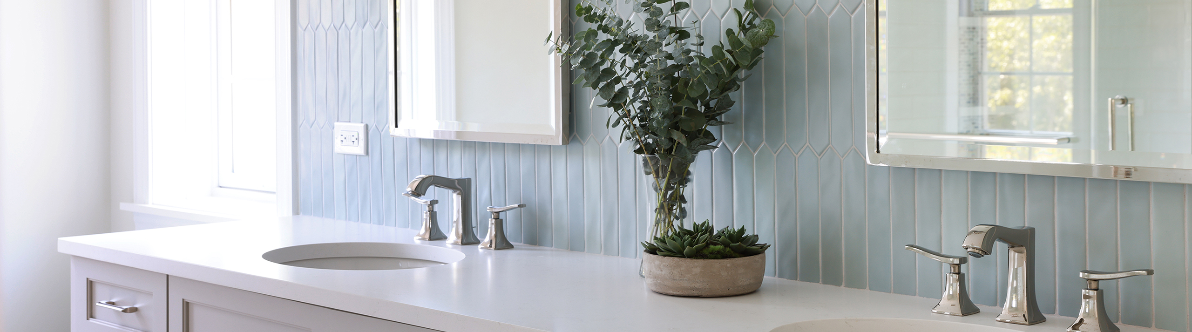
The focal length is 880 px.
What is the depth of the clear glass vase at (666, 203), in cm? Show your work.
Opposite edges: (645, 154), (649, 243)
Physical size ≈ 13.8 cm
Apparent size = sqrt((649 - 645)^2 + (243 - 154)^2) = 89 px
Distance from the camera = focal length * physical size / apparent size = 880 * 13.8 / 89 = 136.4 cm
